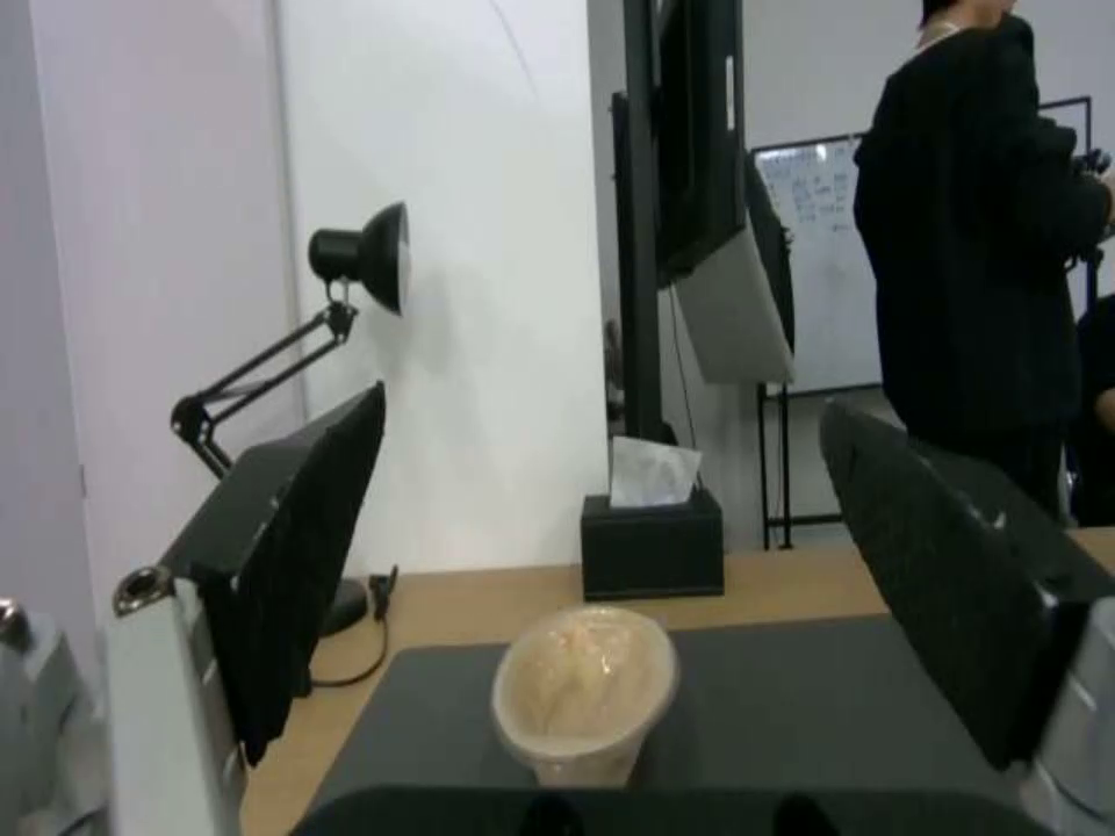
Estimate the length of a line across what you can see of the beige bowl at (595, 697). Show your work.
Actual size ≈ 14.4 cm
Edge pixels: (493, 697), (673, 697)
Apparent size = 673 − 493 = 180 px
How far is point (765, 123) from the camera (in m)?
2.91
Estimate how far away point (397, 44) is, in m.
0.94
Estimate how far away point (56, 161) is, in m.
0.96
